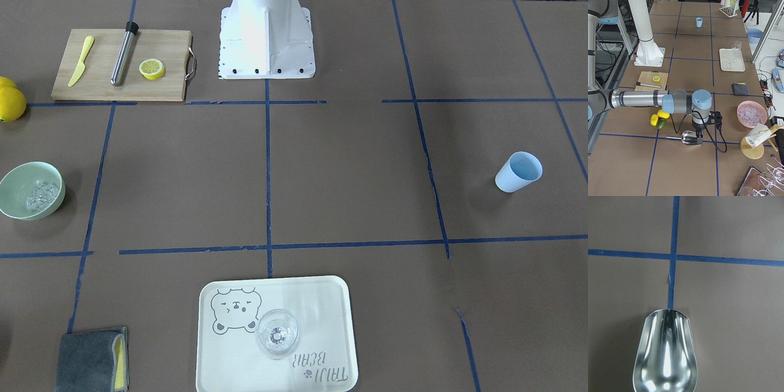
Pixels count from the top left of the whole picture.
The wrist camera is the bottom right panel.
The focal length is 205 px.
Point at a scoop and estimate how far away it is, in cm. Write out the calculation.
Pixel: (666, 356)
Edge pixels: (637, 350), (694, 350)
Size in pixels = 694 − 637 = 57 px
Actual size ≈ 8.9 cm
Depth = focal length × actual size / size in pixels = 205 × 8.9 / 57 = 32.0 cm
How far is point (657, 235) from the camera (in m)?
0.348
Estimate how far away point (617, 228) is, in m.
0.343
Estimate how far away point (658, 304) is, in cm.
34.7
